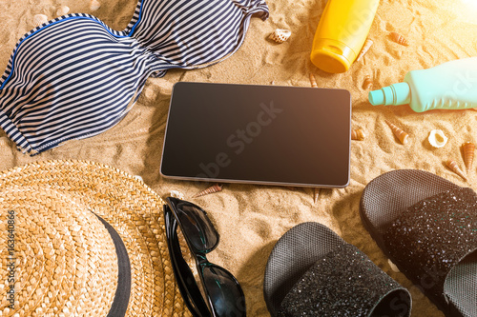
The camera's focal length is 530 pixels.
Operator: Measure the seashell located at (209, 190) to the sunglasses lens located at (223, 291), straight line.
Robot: Roughly 12.2 centimeters
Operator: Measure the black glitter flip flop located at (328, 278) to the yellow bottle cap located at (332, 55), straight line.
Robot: Roughly 25.2 centimeters
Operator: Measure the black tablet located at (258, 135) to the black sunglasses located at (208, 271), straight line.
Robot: Roughly 16.7 centimeters
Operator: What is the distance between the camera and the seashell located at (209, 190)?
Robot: Roughly 57.2 centimeters
